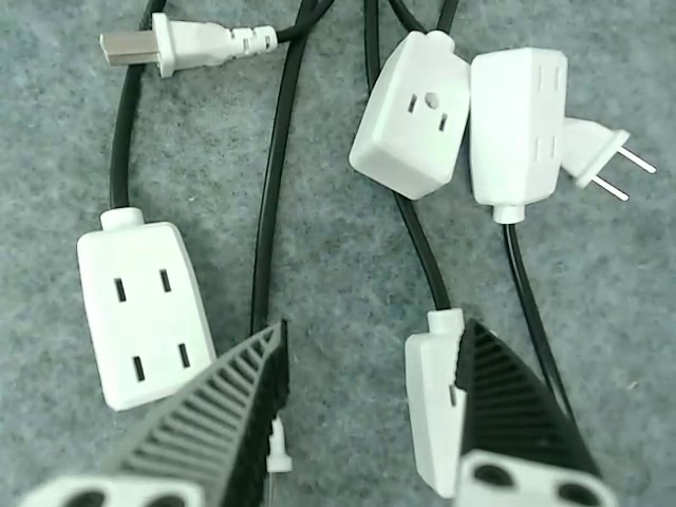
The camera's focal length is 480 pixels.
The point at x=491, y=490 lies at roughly 7.0 cm from the camera.
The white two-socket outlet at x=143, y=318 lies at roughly 13.1 cm from the camera.
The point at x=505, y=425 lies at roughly 8.2 cm from the camera.
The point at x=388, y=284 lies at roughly 17.2 cm from the camera.
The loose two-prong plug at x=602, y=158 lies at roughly 17.7 cm from the camera.
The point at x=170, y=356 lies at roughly 13.1 cm from the camera.
